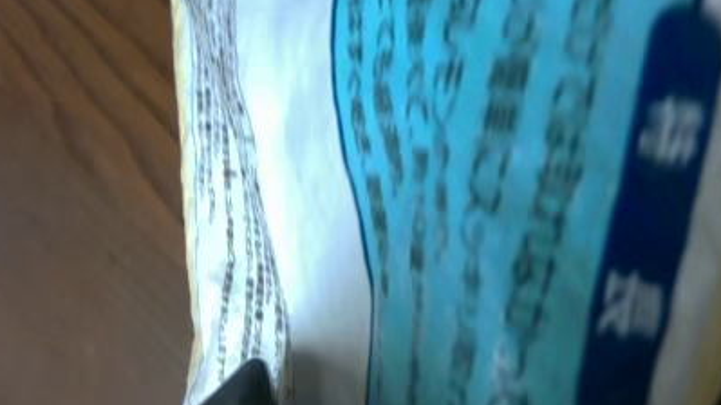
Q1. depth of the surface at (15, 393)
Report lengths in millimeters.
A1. That's 237 millimeters.

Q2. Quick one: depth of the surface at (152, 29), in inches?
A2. I'd say 6.4 inches.

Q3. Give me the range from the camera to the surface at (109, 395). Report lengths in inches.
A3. It's 7.7 inches away.

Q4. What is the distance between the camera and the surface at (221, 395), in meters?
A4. The camera is 0.080 meters from the surface at (221, 395).

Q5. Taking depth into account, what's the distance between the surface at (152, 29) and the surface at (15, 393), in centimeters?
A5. They're about 16.1 centimeters apart.

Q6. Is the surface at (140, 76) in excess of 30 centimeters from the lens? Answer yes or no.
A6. No.

